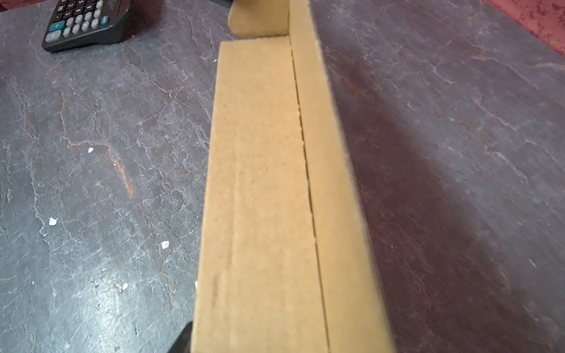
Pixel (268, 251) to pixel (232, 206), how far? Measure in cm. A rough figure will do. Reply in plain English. ~2 cm
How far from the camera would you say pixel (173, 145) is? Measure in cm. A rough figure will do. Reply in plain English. I'd estimate 29 cm.
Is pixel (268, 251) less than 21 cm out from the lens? Yes.
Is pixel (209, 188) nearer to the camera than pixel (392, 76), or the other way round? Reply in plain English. It looks like pixel (209, 188) is nearer.
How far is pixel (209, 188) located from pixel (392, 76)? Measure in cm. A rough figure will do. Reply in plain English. They're about 32 cm apart.
